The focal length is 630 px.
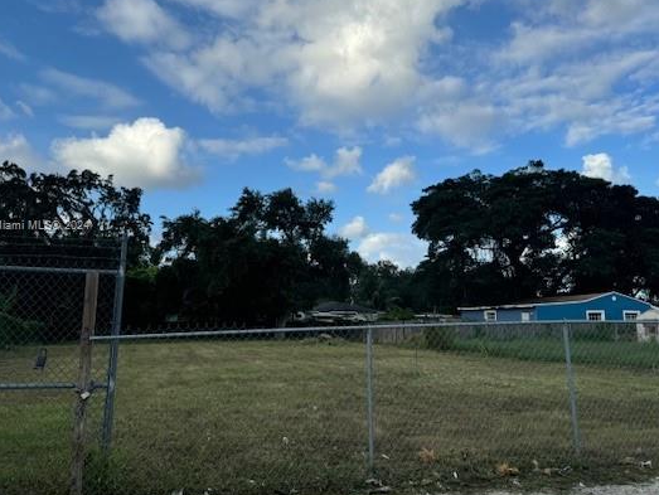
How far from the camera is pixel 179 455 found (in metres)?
6.94

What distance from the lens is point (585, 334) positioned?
41.7 ft

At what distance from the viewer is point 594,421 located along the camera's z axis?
9638 mm

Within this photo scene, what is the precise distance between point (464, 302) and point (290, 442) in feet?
171

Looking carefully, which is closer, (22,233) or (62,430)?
(62,430)

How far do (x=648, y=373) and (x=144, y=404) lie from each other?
9.80m

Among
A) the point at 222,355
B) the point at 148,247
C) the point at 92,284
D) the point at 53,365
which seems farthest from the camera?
the point at 148,247

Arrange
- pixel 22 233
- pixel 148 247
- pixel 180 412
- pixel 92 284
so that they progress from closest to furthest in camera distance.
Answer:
1. pixel 92 284
2. pixel 180 412
3. pixel 22 233
4. pixel 148 247

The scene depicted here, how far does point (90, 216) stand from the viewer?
51672mm

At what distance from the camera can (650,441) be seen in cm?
799

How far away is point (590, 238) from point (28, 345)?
153 ft

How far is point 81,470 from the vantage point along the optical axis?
16.1 feet

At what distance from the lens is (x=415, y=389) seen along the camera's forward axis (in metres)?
13.6

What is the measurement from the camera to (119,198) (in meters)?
54.0

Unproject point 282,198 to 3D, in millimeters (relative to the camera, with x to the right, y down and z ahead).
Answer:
(-3851, -4055, 51742)

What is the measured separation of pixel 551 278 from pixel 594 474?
53476mm

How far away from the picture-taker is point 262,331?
5601 millimetres

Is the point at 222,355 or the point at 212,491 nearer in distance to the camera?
the point at 212,491

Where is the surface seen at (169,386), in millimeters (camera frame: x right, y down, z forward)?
(-3399, 2939, 13416)

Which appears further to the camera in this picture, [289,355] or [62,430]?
[289,355]

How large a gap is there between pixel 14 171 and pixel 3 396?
4000 centimetres

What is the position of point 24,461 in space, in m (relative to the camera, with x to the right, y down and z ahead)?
(-3.07, 2.16, 6.37)

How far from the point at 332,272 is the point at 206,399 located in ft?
138
